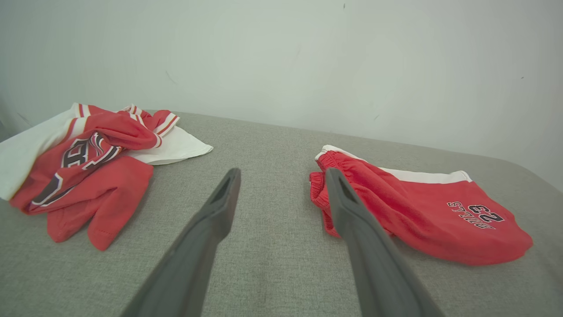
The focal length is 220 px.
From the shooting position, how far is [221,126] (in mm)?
398

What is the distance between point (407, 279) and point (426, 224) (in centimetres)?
19.8

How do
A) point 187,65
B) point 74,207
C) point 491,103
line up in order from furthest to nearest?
1. point 491,103
2. point 187,65
3. point 74,207

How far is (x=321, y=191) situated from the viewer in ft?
0.770

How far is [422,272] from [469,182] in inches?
8.32

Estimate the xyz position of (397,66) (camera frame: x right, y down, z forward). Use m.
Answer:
(0.293, -0.217, 0.539)

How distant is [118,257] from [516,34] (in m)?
0.887

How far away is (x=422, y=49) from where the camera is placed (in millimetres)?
519

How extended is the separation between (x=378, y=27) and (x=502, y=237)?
1.520 feet

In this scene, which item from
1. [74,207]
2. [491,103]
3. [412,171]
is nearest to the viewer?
[74,207]

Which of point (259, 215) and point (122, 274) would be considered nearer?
point (122, 274)

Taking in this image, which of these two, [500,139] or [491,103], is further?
[500,139]

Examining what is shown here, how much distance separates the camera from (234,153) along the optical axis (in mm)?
324

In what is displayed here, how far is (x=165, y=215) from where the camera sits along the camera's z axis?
22.0cm

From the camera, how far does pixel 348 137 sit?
0.456 meters

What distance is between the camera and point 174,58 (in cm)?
50.5

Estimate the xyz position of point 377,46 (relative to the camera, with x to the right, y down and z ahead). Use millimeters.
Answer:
(229, -255, 511)

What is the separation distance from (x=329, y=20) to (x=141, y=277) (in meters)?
0.549

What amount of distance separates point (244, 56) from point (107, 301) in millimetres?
493

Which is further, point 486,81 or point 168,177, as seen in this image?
point 486,81

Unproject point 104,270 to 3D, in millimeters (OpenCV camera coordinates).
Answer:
(-147, 98, 172)

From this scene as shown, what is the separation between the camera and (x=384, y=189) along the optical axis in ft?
0.752

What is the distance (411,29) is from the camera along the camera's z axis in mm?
494
